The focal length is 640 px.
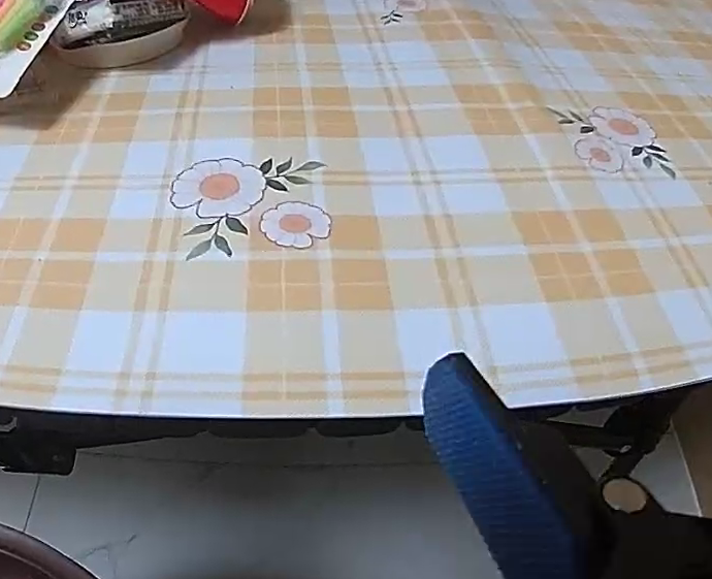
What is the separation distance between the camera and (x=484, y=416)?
0.337 feet

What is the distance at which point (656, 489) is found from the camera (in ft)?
2.308

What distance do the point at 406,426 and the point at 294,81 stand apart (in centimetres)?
20.3

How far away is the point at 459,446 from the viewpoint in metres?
0.111

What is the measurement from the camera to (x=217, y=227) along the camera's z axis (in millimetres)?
234

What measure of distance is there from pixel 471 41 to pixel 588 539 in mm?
344

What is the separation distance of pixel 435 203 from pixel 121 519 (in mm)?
550

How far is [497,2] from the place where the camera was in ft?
1.397

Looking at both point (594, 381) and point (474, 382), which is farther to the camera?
point (594, 381)

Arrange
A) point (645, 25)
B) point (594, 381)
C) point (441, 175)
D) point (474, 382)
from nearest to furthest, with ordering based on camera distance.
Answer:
point (474, 382)
point (594, 381)
point (441, 175)
point (645, 25)

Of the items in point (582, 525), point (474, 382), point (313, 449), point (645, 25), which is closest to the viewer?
point (582, 525)

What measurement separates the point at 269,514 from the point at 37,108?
1.683 feet

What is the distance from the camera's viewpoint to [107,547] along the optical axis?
60.7 cm

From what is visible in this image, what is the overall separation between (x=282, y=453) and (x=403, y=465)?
141mm

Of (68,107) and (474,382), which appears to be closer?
(474,382)

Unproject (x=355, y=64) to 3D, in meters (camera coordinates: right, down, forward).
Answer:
(0.003, -0.122, 0.337)

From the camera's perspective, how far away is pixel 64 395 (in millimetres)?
175

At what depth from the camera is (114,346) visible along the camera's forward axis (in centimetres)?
19.1

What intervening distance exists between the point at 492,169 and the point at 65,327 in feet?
0.611

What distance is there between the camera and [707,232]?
255mm

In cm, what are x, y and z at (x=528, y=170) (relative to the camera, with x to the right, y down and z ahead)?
(7.9, -4.9, 27.5)

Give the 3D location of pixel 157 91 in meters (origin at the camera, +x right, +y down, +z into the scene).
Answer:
(-0.101, -0.102, 0.306)

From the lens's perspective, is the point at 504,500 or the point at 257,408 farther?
the point at 257,408
